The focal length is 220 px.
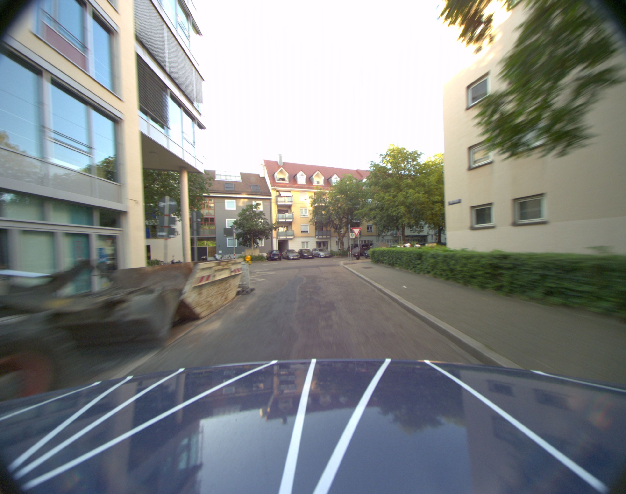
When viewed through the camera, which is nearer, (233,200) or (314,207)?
(233,200)

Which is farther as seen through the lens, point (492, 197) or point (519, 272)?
point (492, 197)

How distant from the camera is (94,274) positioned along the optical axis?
707 cm

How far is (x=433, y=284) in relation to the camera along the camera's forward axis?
826 centimetres

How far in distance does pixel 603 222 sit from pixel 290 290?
10.1 m

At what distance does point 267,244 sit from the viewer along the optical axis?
3591 centimetres

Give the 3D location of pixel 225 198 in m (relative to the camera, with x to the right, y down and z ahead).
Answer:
(-13.56, -7.75, 33.54)

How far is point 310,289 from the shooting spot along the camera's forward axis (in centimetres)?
839

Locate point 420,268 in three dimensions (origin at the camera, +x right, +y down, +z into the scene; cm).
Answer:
(488, 88, 1008)

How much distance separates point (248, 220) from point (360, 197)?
15.5 metres

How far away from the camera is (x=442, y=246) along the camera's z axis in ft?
71.4

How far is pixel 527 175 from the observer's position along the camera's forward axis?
8208mm

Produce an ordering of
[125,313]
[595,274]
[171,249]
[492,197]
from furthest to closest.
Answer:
[171,249]
[492,197]
[595,274]
[125,313]

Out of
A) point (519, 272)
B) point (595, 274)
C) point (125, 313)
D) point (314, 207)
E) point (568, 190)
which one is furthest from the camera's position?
point (314, 207)

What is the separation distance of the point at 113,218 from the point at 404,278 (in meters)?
12.4

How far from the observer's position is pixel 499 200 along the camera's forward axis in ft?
29.7

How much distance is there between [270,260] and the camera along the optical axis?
1204 inches

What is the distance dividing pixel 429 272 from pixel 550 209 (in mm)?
4420

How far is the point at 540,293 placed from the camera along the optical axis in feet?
15.5

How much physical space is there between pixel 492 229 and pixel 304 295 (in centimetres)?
859

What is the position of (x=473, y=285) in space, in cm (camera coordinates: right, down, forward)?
(492, 112, 680)

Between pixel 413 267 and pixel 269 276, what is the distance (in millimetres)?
8005

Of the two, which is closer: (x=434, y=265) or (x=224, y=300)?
(x=224, y=300)
